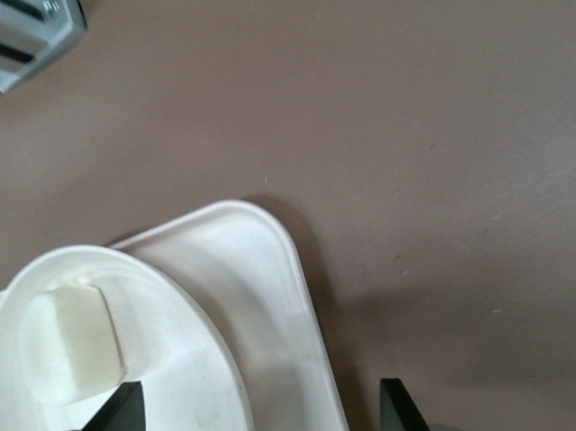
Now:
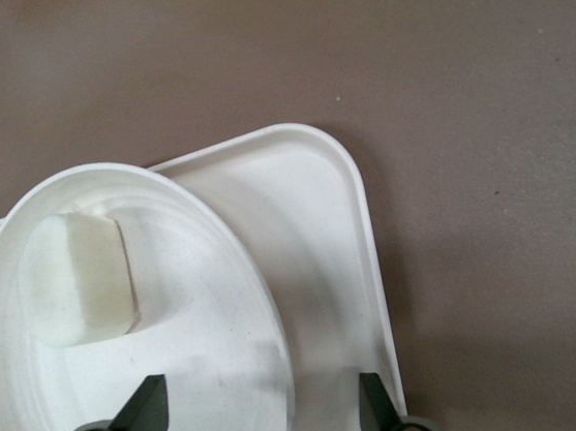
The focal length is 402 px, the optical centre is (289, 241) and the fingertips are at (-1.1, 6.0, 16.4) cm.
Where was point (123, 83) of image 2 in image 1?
[91, 168]
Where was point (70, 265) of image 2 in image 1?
[60, 336]
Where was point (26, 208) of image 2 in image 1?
[20, 285]
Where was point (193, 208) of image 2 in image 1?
[157, 279]
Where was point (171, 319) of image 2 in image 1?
[153, 371]
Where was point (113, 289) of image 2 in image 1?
[100, 351]
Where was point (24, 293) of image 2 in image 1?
[24, 362]
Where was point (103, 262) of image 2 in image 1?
[90, 327]
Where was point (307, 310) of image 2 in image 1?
[264, 356]
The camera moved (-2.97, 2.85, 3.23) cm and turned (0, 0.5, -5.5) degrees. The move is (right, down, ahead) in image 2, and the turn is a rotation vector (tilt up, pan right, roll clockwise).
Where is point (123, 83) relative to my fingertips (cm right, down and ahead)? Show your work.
Same point in image 1: (91, 168)
Lens distortion: small
With the camera's turn undone = (91, 168) rotated by (0, -0.5, 5.5) degrees = (95, 149)
Parallax in y = 149 - 83 = 66 px
Pixels from centre = 149 - 241 = -92 px
Depth = (focal length * move down - pixels from centre * move ahead) / parallax = (402 * 2.85 - (-92) * 3.23) / 66 = (1145.7 - (-297.16)) / 66 = 1442.86 / 66 = 21.9 cm
Right of the camera ≈ -9.2 cm
Down from the camera ≈ -8.8 cm
From the fingertips = (right, down, depth) - fingertips = (-9.2, -8.8, 21.9) - (-1.1, 6.0, 16.4) = (-8.1, -14.8, 5.5) cm
Between the fingers? no
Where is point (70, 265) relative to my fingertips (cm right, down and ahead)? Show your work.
Same point in image 1: (60, 336)
Lens distortion: small
With the camera's turn undone = (60, 336) rotated by (0, -0.5, 5.5) degrees = (47, 314)
Parallax in y = 314 - 265 = 49 px
Pixels from centre = 314 - 241 = 73 px
Depth = (focal length * move down - pixels from centre * move ahead) / parallax = (402 * 2.85 - 73 * 3.23) / 49 = (1145.7 - 235.79) / 49 = 909.91 / 49 = 18.6 cm
Right of the camera = (x - centre x) * depth / focal length = (70 - 289) * 18.6 / 402 = -10.1 cm
Down from the camera = (y - centre y) * depth / focal length = (265 - 241) * 18.6 / 402 = 1.1 cm
From the fingertips = (right, down, depth) - fingertips = (-10.1, 1.1, 18.6) - (-1.1, 6.0, 16.4) = (-9.0, -4.9, 2.2) cm
Between the fingers? no
